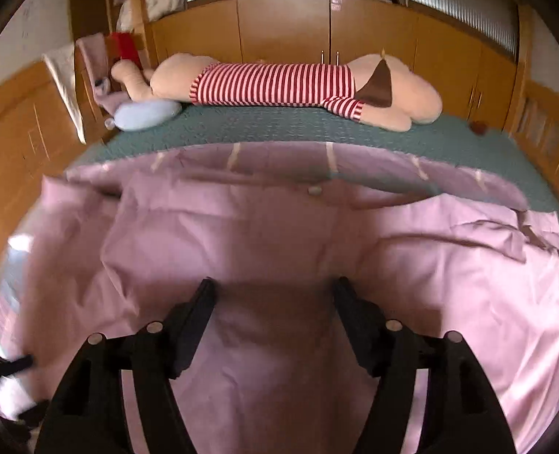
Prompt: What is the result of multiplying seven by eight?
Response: Fifty-six.

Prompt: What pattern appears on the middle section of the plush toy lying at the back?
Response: Stripes

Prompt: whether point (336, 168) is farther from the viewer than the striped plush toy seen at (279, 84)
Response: no

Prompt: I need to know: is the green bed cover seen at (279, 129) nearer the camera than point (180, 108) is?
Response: yes

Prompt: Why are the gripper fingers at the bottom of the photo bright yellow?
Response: They are black, not yellow.

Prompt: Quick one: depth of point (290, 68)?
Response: 0.598 meters

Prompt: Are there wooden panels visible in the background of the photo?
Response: Yes, wooden panels are visible in the background.

